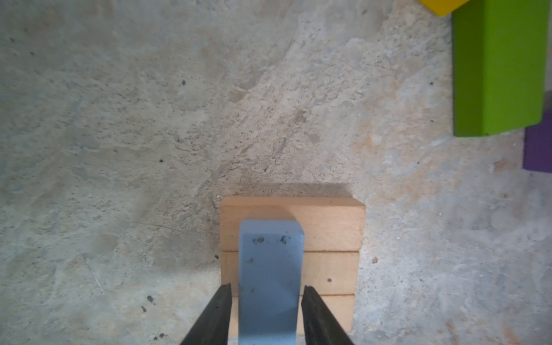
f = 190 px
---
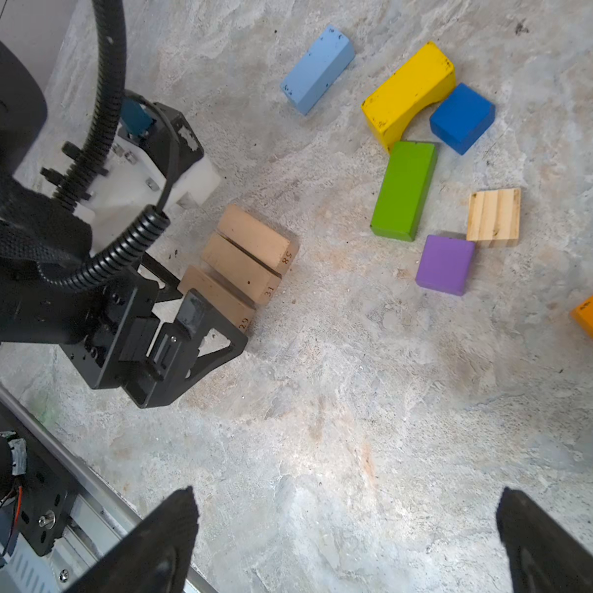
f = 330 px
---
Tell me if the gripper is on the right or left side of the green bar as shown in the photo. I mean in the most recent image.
left
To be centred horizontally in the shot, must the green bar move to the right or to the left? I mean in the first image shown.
left
